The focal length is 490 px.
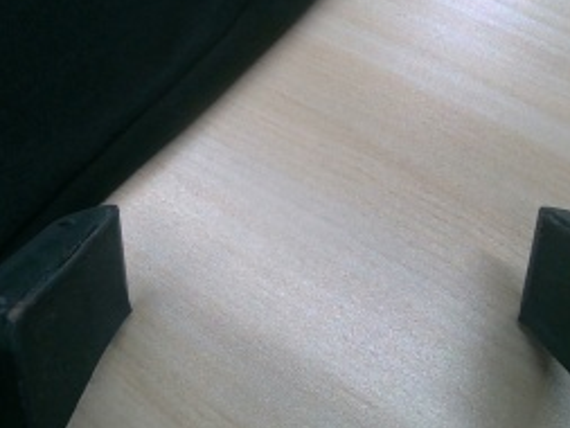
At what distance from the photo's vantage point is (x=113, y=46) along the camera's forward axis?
0.138 m

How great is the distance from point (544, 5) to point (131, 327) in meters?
0.151

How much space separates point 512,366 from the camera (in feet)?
0.351

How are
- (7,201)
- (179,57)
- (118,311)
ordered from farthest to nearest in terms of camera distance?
1. (179,57)
2. (7,201)
3. (118,311)

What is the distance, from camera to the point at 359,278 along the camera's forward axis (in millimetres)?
115

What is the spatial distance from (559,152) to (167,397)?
114 mm

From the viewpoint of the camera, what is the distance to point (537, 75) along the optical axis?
0.454 feet

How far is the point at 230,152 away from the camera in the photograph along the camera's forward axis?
0.418ft

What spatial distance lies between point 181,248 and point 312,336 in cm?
3.7

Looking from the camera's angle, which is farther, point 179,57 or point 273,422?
point 179,57

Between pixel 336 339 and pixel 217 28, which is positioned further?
pixel 217 28

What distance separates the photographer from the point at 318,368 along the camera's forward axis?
107mm

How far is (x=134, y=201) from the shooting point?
4.80 inches

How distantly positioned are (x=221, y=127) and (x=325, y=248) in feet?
0.142

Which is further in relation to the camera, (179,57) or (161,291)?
(179,57)

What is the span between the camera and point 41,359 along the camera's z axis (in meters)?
0.065

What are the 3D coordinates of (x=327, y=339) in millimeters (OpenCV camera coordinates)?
(9, 27, 109)

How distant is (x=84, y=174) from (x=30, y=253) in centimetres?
5.4

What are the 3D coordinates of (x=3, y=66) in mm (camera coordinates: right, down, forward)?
(-80, -42, 136)

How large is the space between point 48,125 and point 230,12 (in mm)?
61

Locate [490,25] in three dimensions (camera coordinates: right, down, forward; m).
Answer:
(0.062, -0.057, 0.146)

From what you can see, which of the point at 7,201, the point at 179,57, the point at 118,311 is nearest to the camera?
the point at 118,311

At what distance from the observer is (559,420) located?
103mm
